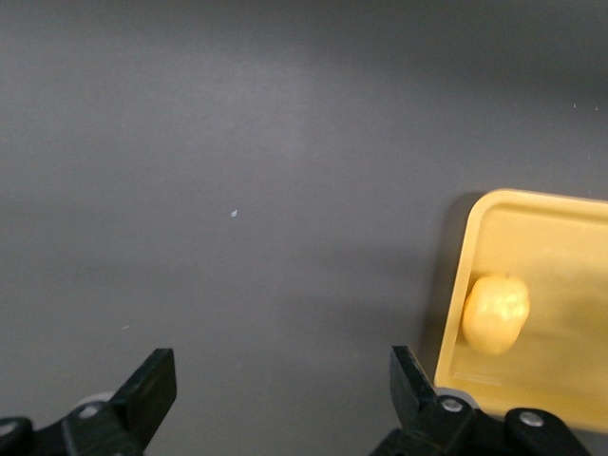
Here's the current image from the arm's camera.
Needed: the hand-frame displacement taking the fingertips to the tray at <570, 238>.
right by 312 millimetres, up by 32 millimetres, forward by 259 millimetres
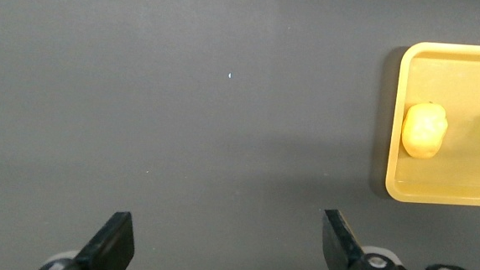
Needed: the hand-frame displacement taking the fingertips to the potato at <425, 131>.
right by 274 millimetres, up by 1 millimetre, forward by 324 millimetres
